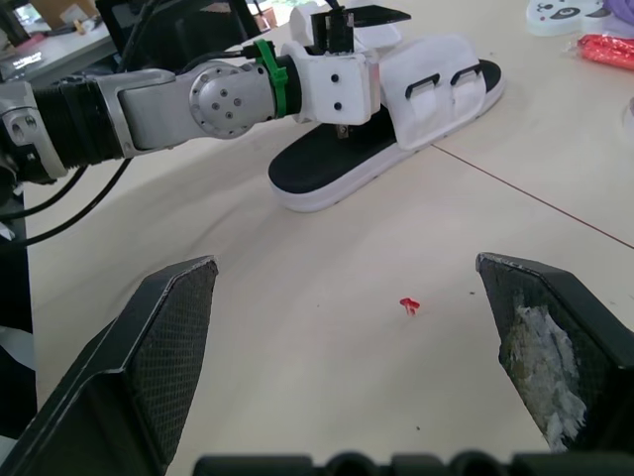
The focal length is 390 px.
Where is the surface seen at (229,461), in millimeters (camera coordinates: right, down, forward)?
(-11, 28, 48)

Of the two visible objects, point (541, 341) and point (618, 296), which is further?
point (618, 296)

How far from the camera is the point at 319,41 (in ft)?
0.911

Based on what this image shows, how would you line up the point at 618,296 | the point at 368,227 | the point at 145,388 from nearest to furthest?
the point at 145,388 → the point at 618,296 → the point at 368,227

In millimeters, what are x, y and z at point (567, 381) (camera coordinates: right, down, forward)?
(43, 25, 66)

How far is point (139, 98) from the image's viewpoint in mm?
269

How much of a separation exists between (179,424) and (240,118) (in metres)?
0.258

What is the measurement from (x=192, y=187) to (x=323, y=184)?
158mm

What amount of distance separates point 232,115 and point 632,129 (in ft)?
1.032

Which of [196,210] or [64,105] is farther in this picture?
[196,210]

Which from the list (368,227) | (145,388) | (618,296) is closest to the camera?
(145,388)

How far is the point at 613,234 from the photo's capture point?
24.4 cm

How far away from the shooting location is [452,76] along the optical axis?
1.080ft

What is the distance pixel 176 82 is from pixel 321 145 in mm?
136

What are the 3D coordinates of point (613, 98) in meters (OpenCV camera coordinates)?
(0.260, -0.123, 0.334)

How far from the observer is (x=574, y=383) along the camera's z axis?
0.213 ft

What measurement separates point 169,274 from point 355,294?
0.196m

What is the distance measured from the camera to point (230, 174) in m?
0.404

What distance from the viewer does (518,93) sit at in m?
0.373

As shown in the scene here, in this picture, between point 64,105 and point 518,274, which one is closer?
point 518,274

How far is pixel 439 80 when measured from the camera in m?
0.327

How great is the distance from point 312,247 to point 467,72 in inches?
7.94

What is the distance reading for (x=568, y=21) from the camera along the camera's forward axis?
41.9 centimetres
